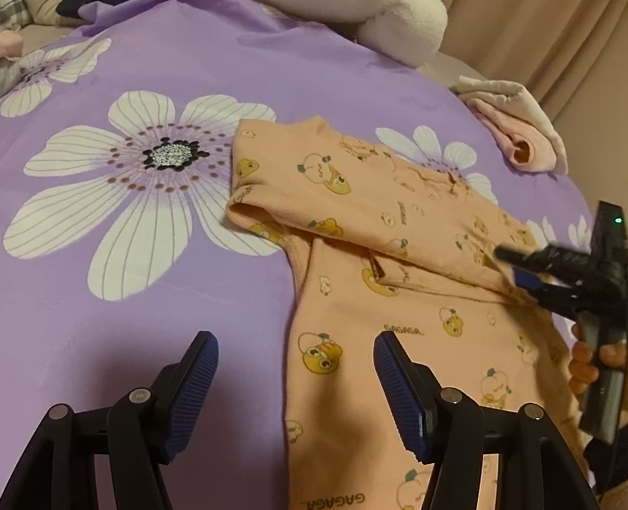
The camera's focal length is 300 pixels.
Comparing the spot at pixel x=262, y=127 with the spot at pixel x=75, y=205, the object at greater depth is the spot at pixel x=262, y=127.
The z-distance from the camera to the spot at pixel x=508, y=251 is 0.256 metres.
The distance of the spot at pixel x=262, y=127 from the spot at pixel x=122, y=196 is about 0.138 metres.
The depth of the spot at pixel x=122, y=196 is 0.174 metres.
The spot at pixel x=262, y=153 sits 0.228 metres from the camera.
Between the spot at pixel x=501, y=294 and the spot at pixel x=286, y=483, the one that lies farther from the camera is the spot at pixel x=501, y=294.
